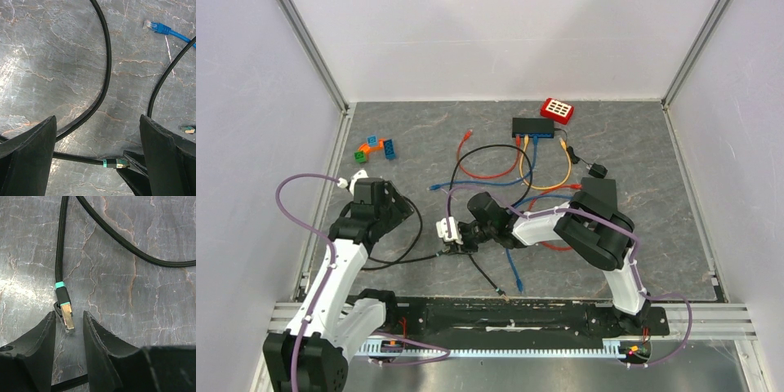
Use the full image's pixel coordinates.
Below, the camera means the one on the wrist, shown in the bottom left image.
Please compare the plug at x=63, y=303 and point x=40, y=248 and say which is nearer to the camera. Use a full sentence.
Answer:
Depth-wise, of the plug at x=63, y=303 and point x=40, y=248, the nearer is the plug at x=63, y=303.
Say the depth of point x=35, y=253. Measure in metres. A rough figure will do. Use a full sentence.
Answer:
The distance between the lens and point x=35, y=253 is 0.16 m.
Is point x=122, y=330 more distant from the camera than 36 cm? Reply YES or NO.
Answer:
NO
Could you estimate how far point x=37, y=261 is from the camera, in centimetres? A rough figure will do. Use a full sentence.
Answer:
The z-distance from the camera to point x=37, y=261 is 16 cm.
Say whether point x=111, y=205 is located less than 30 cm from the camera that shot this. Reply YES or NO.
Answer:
YES
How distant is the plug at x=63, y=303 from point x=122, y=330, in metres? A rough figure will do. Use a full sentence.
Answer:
A straight line from point x=122, y=330 to the plug at x=63, y=303 would be 0.06 m long.
